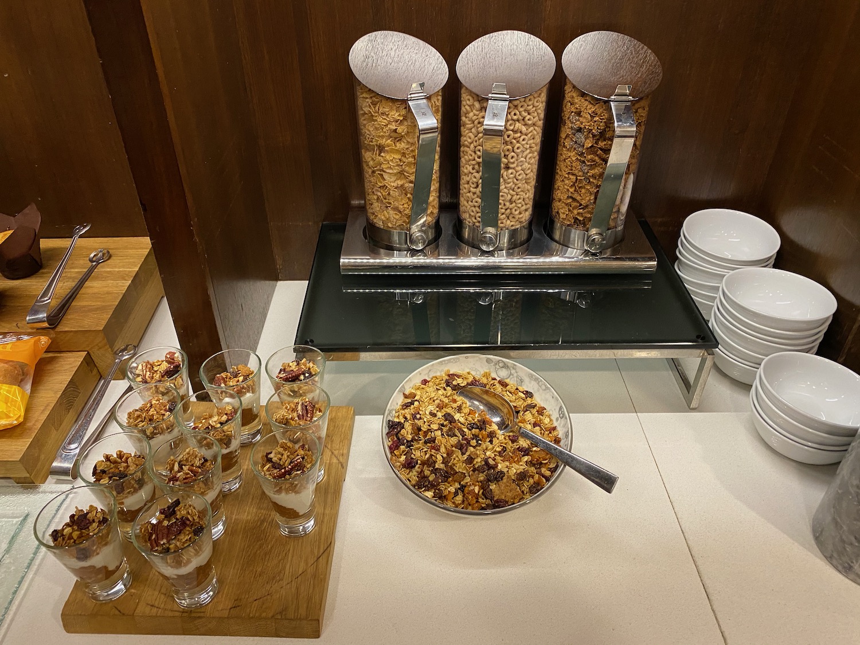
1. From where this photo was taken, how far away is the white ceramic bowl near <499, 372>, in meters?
The camera is 1.123 meters from the white ceramic bowl near <499, 372>.
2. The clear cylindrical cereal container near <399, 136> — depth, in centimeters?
113.3 centimeters or so.
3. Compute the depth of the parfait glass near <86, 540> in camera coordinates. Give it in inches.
It's about 34.1 inches away.
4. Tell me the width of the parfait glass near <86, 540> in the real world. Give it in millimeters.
Just about 68 millimeters.
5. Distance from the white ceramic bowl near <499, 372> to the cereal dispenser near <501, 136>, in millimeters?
It's about 277 millimeters.
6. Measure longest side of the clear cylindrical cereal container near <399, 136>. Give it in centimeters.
It comes to about 26.1 centimeters.
